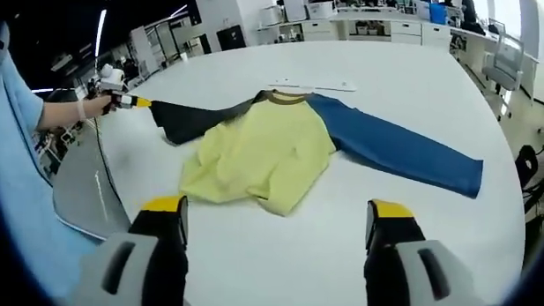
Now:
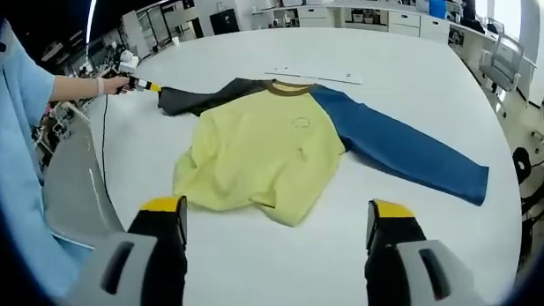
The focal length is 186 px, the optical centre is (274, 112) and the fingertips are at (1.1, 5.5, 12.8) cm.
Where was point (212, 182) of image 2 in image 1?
[214, 179]
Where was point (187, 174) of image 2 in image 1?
[193, 171]
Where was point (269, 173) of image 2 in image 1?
[265, 170]
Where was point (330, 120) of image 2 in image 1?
[323, 123]
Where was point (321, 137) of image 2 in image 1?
[314, 138]
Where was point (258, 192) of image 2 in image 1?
[255, 186]
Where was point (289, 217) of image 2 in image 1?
[281, 208]
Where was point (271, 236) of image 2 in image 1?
[265, 226]
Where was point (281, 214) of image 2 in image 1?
[274, 205]
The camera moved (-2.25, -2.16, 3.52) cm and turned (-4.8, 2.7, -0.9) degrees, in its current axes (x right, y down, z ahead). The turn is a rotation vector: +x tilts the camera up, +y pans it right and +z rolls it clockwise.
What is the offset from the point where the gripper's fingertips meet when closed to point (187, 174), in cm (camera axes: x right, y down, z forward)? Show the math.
Match in image 1: (193, 171)
Lens distortion: noticeable, but triangulation still works here
Without the rotation = (193, 171) rotated by (4.8, -2.7, 0.9) degrees = (184, 154)
Parallax in y = 154 - 174 = -20 px
Pixels from centre = 154 - 112 = 42 px
Depth = (focal length * move down - pixels from centre * move ahead) / parallax = (186 * (-2.16) - 42 * 3.52) / (-20) = (-401.76 - 147.84) / (-20) = -549.6 / (-20) = 27.5 cm
Right of the camera ≈ -14.6 cm
Down from the camera ≈ 10.3 cm
From the fingertips = (right, down, depth) - fingertips = (-14.6, 10.3, 27.5) - (1.1, 5.5, 12.8) = (-15.7, 4.8, 14.7) cm
Would the fingertips close on that exact spot? no
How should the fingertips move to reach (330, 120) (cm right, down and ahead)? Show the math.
Match in image 1: (323, 123)
Lens distortion: small
Without the rotation = (323, 123) rotated by (4.8, -2.7, 0.9) degrees = (314, 108)
Parallax in x = 314 - 330 = -16 px
Pixels from centre = 314 - 274 = 40 px
Depth = (focal length * move right - pixels from centre * move ahead) / parallax = (186 * (-2.25) - 40 * 3.52) / (-16) = (-418.5 - 140.8) / (-16) = -559.3 / (-16) = 35.0 cm
Right of the camera ≈ 10.7 cm
Down from the camera ≈ 1.5 cm
From the fingertips = (right, down, depth) - fingertips = (10.7, 1.5, 35.0) - (1.1, 5.5, 12.8) = (9.6, -4.0, 22.2) cm
Would the fingertips close on that exact spot? no
